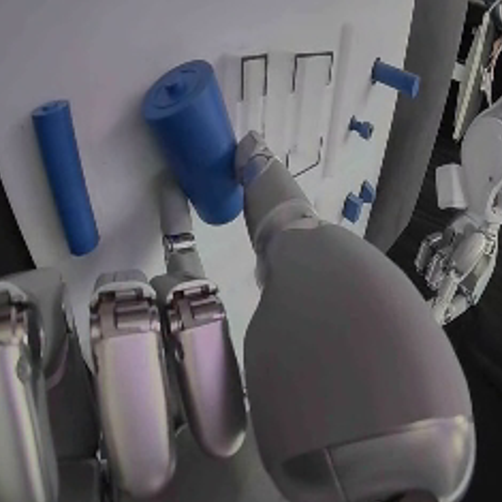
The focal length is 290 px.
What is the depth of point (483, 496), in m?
0.54
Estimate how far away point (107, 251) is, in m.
0.13
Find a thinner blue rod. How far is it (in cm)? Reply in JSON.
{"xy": [65, 178], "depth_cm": 9.4}
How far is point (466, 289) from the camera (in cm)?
34.0
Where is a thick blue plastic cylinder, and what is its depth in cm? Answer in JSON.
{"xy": [195, 144], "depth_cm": 11.5}
